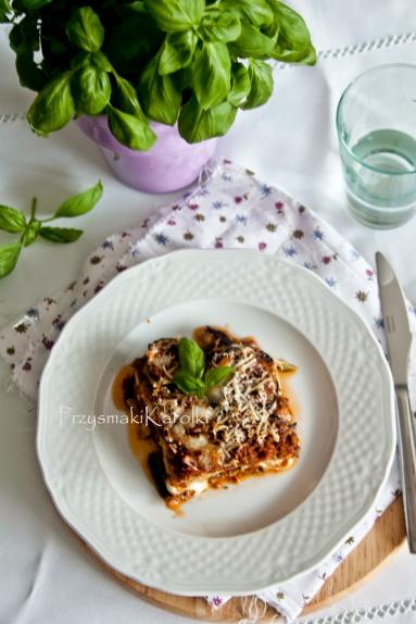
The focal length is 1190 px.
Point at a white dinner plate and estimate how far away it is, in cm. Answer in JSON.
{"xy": [243, 511], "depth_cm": 94.7}
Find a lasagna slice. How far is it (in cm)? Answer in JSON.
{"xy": [211, 417], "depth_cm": 93.6}
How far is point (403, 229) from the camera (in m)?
1.06
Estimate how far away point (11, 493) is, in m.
0.98
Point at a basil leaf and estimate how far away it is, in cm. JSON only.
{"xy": [212, 74], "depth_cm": 84.9}
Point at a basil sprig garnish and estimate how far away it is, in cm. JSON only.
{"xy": [197, 370], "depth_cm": 93.0}
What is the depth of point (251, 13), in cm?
86.2
